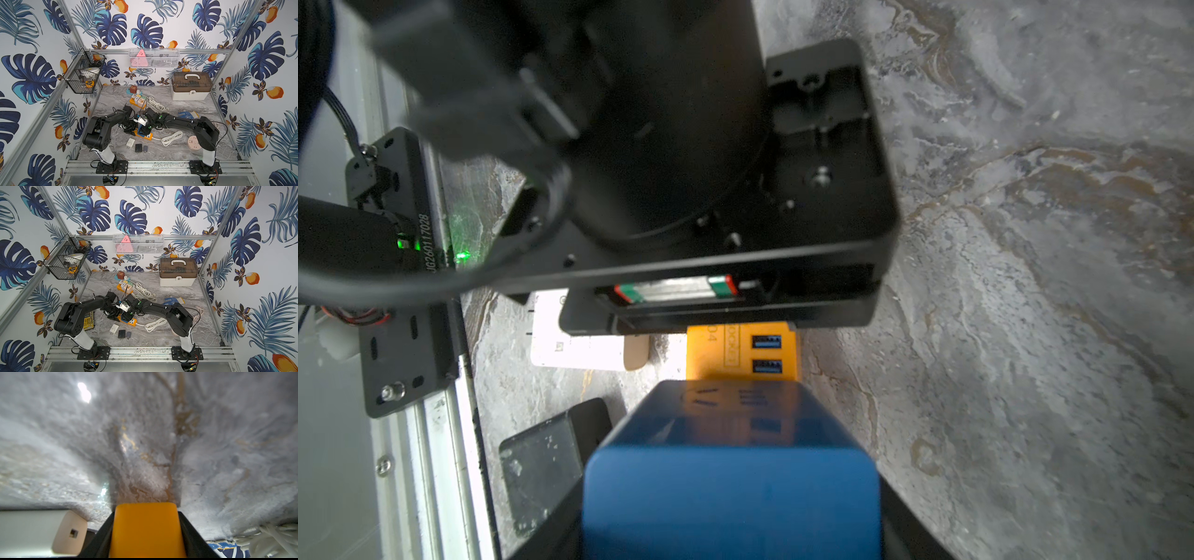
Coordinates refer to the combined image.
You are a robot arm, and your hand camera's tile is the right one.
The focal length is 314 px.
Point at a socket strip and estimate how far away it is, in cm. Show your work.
Location: (714, 358)
Opposite edges: (686, 350), (798, 350)
Size in pixels = 798 - 686 = 112 px
True size ≈ 4.6 cm
Depth = focal length · true size / size in pixels = 314 · 4.6 / 112 = 12.9 cm
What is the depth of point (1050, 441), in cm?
13.3
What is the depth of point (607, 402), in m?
0.182
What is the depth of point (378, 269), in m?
0.206
